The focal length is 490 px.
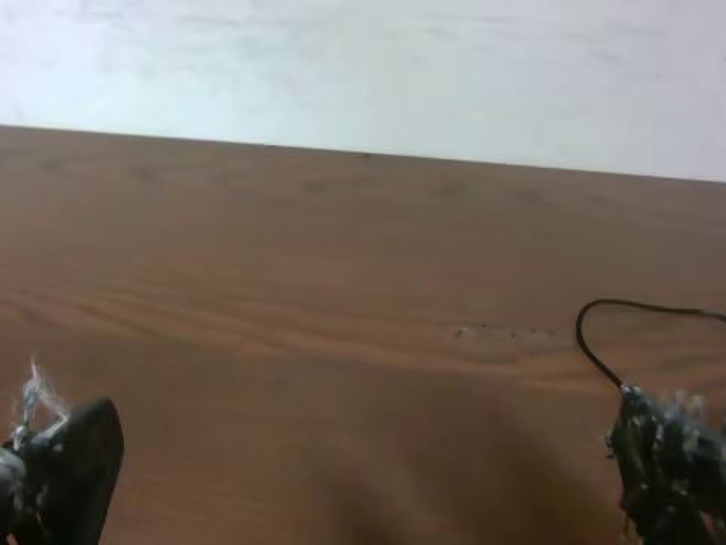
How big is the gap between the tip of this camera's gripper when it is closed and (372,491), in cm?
16.9

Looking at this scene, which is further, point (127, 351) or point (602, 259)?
point (602, 259)

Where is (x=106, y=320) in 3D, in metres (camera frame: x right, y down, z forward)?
(-0.181, 0.034, 0.342)

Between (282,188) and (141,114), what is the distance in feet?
0.797

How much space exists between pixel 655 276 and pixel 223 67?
494 mm

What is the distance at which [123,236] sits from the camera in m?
0.430

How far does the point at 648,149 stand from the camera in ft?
1.819

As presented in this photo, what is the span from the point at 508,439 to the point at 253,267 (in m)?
0.232

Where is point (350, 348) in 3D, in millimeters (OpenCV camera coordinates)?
(-9, 51, 327)

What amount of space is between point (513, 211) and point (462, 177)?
3.26 inches

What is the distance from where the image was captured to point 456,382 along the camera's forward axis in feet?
1.004

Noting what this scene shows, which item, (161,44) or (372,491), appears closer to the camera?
(372,491)

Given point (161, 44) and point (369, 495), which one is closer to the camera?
point (369, 495)

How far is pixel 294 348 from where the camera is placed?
325mm

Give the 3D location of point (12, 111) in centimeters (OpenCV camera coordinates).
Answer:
(-45.9, -21.1, 63.0)

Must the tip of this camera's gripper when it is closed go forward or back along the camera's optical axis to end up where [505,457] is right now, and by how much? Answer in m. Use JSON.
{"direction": "forward", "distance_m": 0.168}

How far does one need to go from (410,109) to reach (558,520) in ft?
1.473

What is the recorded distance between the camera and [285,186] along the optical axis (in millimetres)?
515

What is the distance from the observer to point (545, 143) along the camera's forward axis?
1.855 feet

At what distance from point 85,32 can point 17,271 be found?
333 mm

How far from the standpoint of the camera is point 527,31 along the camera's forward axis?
505 millimetres

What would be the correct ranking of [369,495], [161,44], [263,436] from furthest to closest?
[161,44] → [263,436] → [369,495]

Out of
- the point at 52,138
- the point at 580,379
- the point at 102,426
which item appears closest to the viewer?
the point at 102,426

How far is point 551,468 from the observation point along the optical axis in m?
0.259

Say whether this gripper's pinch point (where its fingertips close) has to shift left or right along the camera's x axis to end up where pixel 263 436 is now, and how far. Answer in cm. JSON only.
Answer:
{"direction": "left", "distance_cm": 5.3}

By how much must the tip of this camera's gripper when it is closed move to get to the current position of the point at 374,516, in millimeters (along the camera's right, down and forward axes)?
(7, 83, 141)

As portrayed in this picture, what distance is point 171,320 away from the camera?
1.128 ft
